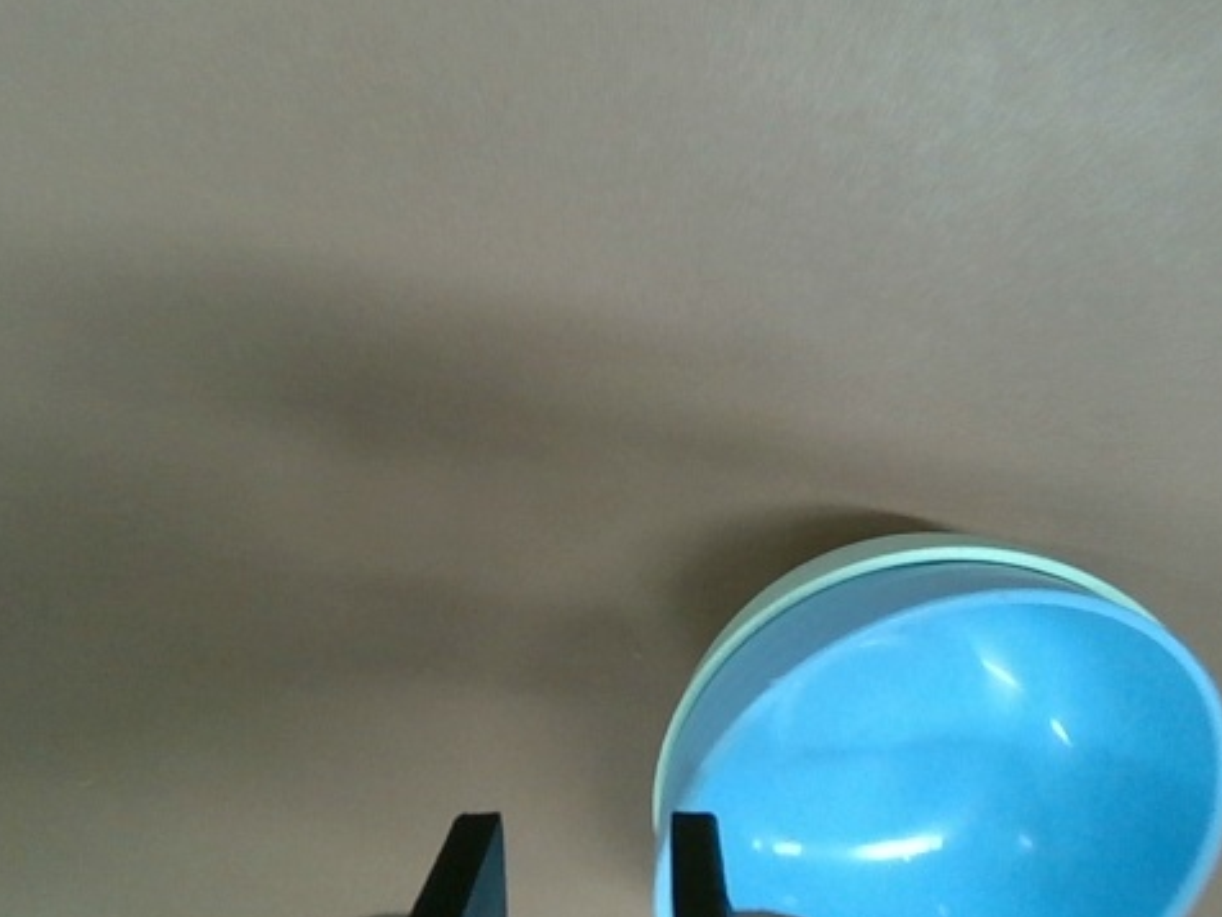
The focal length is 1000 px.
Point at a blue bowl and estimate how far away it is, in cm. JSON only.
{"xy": [946, 746], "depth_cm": 26.9}
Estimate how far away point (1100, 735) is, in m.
0.251
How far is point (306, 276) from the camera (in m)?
0.259
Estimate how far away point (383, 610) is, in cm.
28.5
